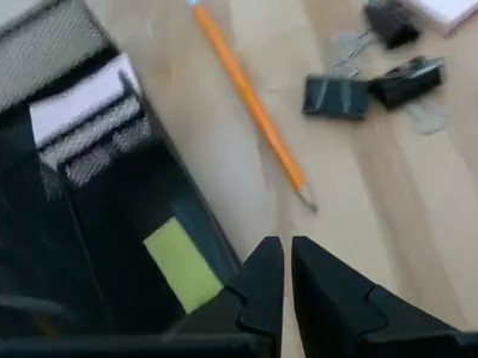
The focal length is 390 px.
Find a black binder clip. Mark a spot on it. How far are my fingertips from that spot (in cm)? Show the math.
Where the fingertips would meet: at (282, 249), depth ~ 11.0 cm
Black binder clip: at (415, 77), depth ~ 19.3 cm
Ahead = object depth - fingertip depth = 19.3 - 11.0 = 8.3 cm
Right of the fingertips ~ 7.4 cm
Down from the fingertips ~ -7.1 cm
Total distance = sqrt(ahead**2 + right**2 + down**2) = sqrt(8.3**2 + 7.4**2 + (-7.1)**2) = 13.2 cm
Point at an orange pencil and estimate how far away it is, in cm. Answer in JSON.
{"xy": [247, 93], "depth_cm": 22.1}
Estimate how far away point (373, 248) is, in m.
0.174
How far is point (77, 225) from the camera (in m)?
0.206
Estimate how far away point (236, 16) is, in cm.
26.0
